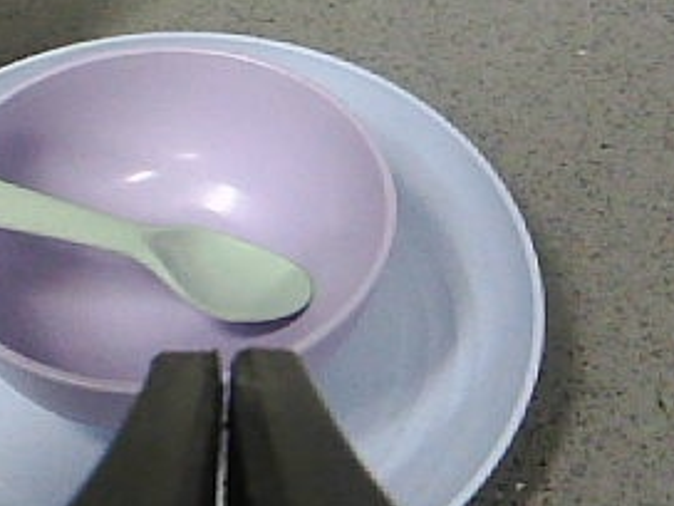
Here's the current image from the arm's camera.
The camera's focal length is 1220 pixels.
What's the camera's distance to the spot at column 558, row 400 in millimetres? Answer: around 386 millimetres
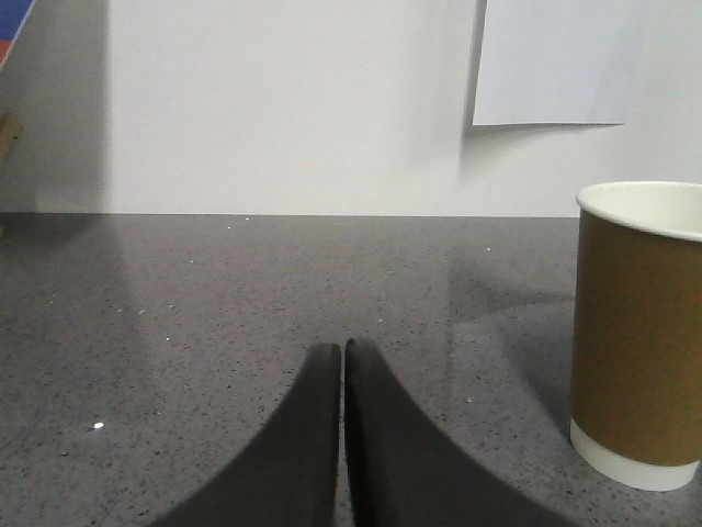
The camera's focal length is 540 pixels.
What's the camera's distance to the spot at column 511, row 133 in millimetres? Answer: around 639 millimetres
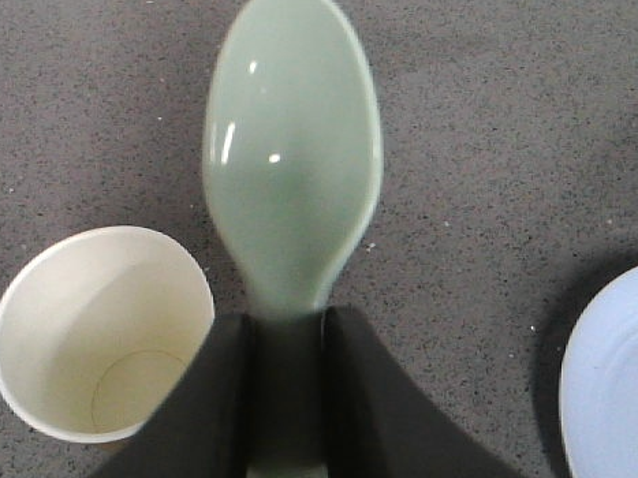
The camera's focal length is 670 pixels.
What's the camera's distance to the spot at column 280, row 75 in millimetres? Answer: around 134 millimetres
